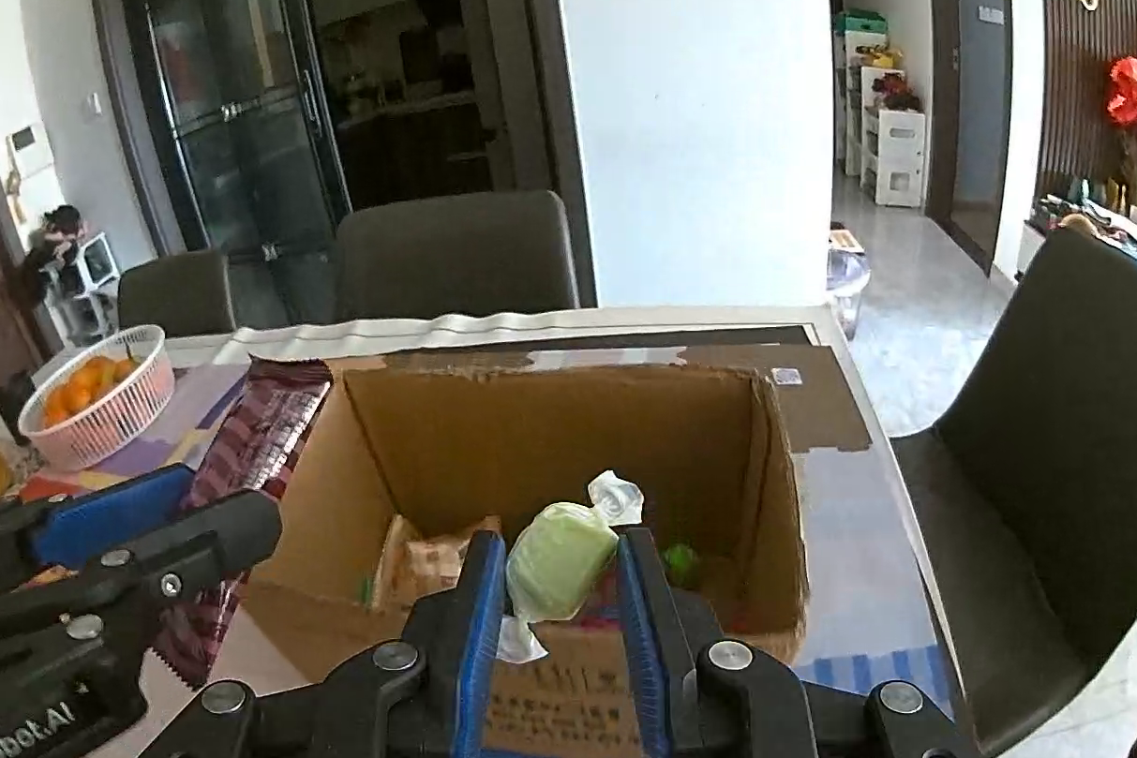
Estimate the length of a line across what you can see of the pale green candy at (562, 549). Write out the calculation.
Real size: about 2.9 cm
Edges: (522, 620), (587, 507)
Size in pixels = sqrt((587 - 522)^2 + (620 - 507)^2) = 130 px
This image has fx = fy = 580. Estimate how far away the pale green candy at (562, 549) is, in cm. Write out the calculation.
Depth = focal length * real size / size in pixels = 580 * 2.9 / 130 = 12.9 cm
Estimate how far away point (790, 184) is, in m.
1.24
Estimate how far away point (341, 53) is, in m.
3.15
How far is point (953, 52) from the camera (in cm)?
225.9
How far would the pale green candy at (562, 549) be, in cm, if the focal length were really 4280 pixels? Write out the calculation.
Depth = focal length * real size / size in pixels = 4280 * 2.9 / 130 = 95.5 cm
